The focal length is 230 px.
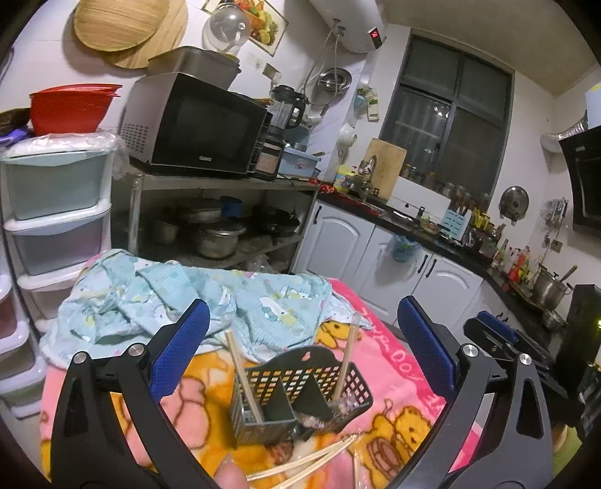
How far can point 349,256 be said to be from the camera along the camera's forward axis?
1.498 meters

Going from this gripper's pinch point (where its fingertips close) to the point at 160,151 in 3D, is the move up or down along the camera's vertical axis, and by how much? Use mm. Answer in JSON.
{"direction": "up", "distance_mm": 266}

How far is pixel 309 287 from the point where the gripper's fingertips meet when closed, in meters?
0.568

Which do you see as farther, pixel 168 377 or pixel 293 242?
pixel 293 242

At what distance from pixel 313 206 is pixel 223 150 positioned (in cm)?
90.6

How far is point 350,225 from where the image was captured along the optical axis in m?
1.457

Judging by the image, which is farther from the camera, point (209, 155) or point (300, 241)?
point (300, 241)

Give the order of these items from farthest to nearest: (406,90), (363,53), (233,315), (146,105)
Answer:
1. (406,90)
2. (363,53)
3. (146,105)
4. (233,315)

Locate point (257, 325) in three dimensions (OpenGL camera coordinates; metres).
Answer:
(-0.085, -0.170, -0.434)

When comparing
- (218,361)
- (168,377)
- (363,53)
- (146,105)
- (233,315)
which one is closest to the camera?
(168,377)

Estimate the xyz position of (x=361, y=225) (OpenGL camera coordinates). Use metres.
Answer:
(0.385, 0.088, -1.425)

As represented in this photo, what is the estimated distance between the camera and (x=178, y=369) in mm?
73

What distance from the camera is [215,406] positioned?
268mm

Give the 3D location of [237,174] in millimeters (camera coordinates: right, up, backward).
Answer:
(-236, 245, -834)

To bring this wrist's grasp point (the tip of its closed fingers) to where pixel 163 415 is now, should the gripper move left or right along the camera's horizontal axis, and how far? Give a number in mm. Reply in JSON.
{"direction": "left", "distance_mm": 39}

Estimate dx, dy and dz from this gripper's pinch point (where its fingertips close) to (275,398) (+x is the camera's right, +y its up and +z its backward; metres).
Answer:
(-0.034, -0.180, -0.127)

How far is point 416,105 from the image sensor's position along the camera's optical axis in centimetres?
172.1

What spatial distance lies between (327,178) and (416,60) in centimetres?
160.7

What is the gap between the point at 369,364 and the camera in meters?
0.459

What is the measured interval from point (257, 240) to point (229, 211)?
24.5 cm

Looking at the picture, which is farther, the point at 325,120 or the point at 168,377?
the point at 325,120

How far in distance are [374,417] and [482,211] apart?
188.3 cm

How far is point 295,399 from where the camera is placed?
0.967 feet

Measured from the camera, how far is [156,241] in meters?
0.839

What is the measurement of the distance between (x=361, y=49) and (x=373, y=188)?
3.901 ft

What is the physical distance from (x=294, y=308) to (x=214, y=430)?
347mm

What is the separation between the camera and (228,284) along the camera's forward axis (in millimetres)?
526
